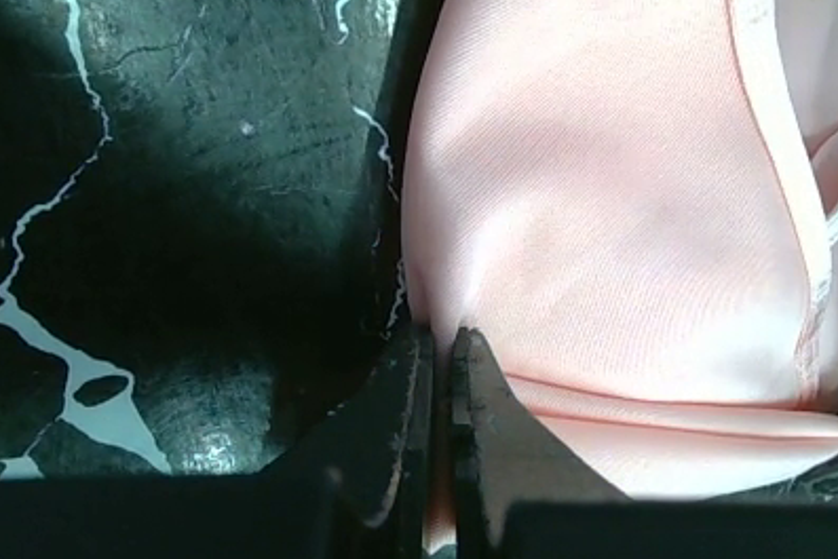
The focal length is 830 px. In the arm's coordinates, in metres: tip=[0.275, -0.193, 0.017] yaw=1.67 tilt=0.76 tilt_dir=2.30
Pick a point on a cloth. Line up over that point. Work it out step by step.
Cloth: at (697, 176)
Where the gripper would land: (448, 344)
Gap right in the picture: about 0.064 m
Gap up in the picture: about 0.019 m
Picture right, in the arm's axes = (cos(yaw), sin(yaw)) = (cos(1.67), sin(1.67)) = (-0.099, 0.995)
Picture up, in the arm's axes = (-sin(yaw), cos(yaw)) = (-0.995, -0.099)
Move = gap right * picture right + gap up * picture up = 0.064 * (-0.099, 0.995) + 0.019 * (-0.995, -0.099) = (-0.025, 0.062) m
Goal = tip + move = (0.275, -0.193) + (-0.025, 0.062) = (0.250, -0.131) m
Length of the move = sqrt((-0.025)^2 + 0.062^2) = 0.067 m
Lined up before the move (within 0.02 m)? 0.067 >= 0.02, so no
